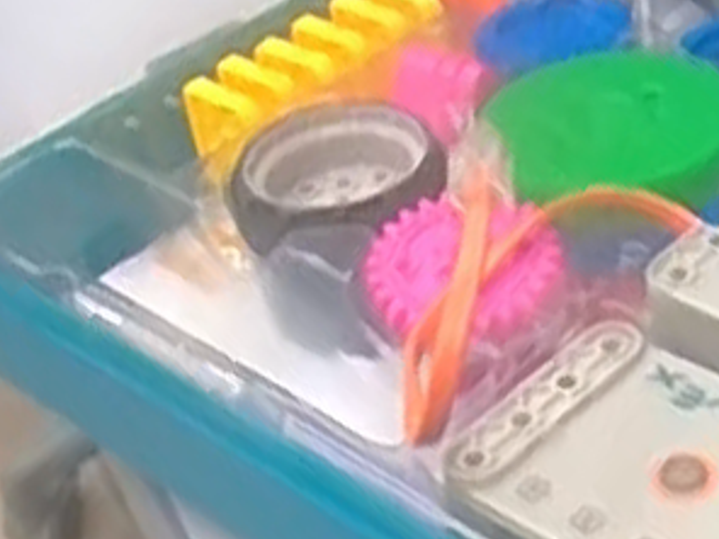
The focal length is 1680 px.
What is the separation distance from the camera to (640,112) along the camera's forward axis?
1.234 ft

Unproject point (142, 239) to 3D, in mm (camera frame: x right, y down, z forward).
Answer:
(-56, -8, 436)

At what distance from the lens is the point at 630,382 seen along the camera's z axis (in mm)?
308

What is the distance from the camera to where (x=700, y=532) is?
10.85 inches

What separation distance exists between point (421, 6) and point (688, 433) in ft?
0.621

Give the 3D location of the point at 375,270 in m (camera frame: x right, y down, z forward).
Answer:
(0.003, 0.000, 0.346)

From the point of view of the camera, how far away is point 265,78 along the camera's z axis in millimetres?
429

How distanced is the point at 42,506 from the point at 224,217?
0.789 meters

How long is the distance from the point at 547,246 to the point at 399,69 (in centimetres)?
9.5

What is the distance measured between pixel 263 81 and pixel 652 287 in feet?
0.464

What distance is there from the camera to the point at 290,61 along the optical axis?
0.435 meters

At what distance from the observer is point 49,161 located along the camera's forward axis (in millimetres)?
405

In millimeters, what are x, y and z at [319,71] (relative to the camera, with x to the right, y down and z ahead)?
(-10, -51, 431)

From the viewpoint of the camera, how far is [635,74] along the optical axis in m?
0.384

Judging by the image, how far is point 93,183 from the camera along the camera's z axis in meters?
0.416

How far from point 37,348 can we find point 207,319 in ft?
0.158

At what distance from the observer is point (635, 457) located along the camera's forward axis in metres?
0.292
